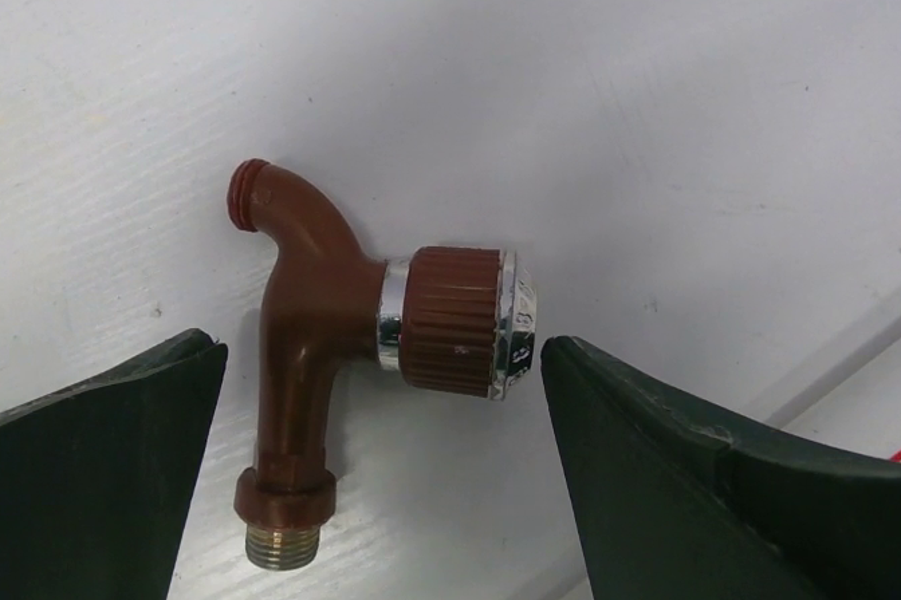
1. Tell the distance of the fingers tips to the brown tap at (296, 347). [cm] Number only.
2.2
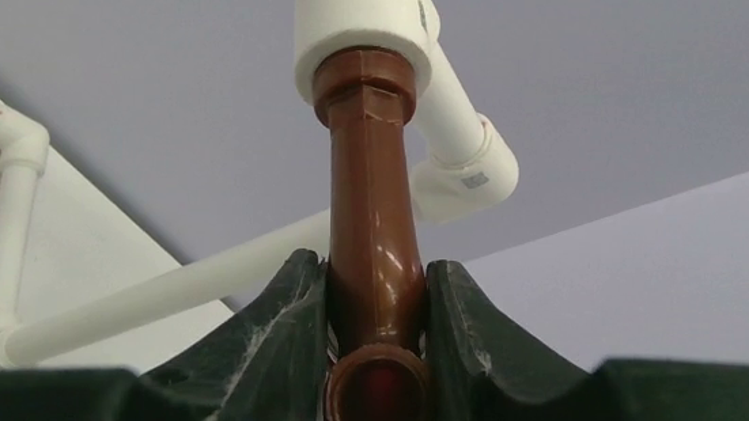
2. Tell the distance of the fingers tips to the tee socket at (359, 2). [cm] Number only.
6.6
